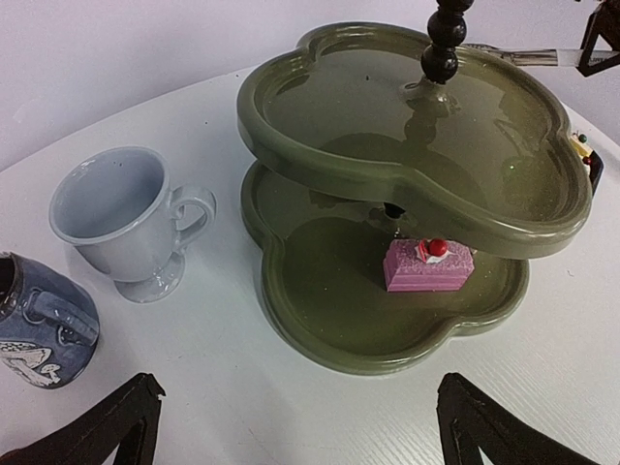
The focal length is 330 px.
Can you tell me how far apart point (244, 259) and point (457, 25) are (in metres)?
0.229

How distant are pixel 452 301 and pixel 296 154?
0.187m

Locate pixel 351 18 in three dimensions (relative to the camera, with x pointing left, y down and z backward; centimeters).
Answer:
(-10.4, -42.9, -58.3)

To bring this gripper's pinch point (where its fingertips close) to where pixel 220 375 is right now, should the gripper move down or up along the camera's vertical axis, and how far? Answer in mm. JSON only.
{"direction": "down", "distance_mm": 50}

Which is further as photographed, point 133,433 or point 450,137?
point 450,137

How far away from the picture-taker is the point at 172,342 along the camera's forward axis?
220 millimetres

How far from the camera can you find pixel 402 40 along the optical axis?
0.246 metres

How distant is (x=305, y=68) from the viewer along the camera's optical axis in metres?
0.214

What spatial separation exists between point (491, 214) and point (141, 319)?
0.795ft

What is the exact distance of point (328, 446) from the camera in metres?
0.180

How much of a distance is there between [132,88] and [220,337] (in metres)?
0.399

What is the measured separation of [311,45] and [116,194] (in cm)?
18.5

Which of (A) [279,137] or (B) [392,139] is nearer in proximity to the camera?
(A) [279,137]

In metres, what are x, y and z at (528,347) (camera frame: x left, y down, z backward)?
(-0.193, 0.102, -0.221)

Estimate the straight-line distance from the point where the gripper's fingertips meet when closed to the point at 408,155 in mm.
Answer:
128

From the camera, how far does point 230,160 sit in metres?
0.349

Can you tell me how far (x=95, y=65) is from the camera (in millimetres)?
359

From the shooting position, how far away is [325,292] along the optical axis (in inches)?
9.75

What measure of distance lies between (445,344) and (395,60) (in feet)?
0.742

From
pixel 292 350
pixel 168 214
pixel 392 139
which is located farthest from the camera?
pixel 292 350

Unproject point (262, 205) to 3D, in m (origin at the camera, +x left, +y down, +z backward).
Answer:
(0.035, -0.019, -0.298)

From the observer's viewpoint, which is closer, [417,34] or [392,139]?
[392,139]

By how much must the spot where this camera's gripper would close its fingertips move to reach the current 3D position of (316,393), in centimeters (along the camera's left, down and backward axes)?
(-1.1, 6.0, -11.0)

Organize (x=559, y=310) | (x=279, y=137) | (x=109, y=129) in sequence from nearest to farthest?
(x=279, y=137)
(x=559, y=310)
(x=109, y=129)

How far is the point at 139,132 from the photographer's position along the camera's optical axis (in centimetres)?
38.1

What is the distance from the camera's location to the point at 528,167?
0.163 meters

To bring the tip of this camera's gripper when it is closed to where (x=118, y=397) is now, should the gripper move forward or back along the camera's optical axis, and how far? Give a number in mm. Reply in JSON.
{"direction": "back", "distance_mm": 20}
